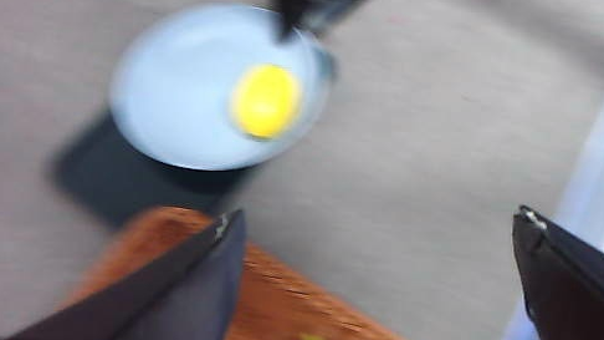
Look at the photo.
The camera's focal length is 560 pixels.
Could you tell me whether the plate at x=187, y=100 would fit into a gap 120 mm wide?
no
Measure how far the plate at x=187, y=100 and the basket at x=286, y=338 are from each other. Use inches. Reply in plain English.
Measured in 3D, the distance from the plate at x=187, y=100 to the basket at x=286, y=338 is 10.6 in.
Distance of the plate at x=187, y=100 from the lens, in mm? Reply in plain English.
The plate at x=187, y=100 appears at a camera distance of 592 mm.
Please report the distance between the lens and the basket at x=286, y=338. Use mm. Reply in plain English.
From the lens, the basket at x=286, y=338 is about 460 mm away.
